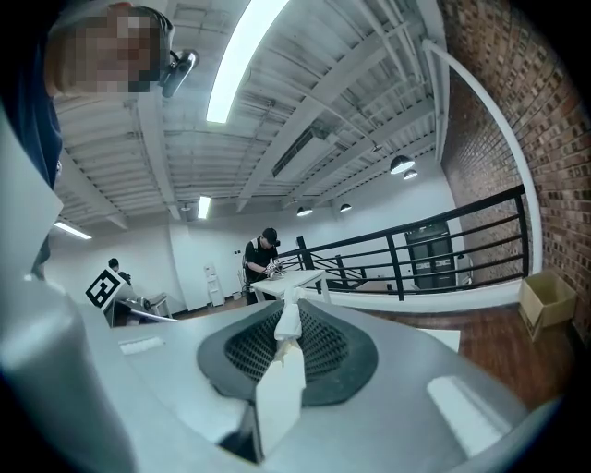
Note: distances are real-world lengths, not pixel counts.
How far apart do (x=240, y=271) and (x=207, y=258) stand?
1.037 m

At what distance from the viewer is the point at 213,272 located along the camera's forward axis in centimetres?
349.4

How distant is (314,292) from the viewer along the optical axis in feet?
7.927

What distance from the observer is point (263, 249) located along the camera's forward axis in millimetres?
1748

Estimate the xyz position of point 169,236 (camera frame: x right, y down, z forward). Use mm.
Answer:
(-3425, 130, 3067)

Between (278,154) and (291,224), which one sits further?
(291,224)

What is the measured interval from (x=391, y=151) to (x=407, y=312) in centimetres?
408.9

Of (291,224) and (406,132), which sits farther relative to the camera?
(291,224)

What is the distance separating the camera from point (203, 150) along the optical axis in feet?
5.826

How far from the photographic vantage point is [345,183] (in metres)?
4.725

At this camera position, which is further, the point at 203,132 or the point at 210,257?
the point at 210,257

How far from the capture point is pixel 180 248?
3.142m

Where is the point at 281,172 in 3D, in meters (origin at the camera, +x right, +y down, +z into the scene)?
(-0.268, -1.205, 2.668)

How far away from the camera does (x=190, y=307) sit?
3.030 meters

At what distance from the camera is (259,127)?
1725 millimetres

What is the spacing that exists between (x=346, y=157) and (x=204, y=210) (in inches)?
132.57

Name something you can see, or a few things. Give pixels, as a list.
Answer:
- tissue (288, 326)

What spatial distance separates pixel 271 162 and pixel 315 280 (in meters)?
2.048
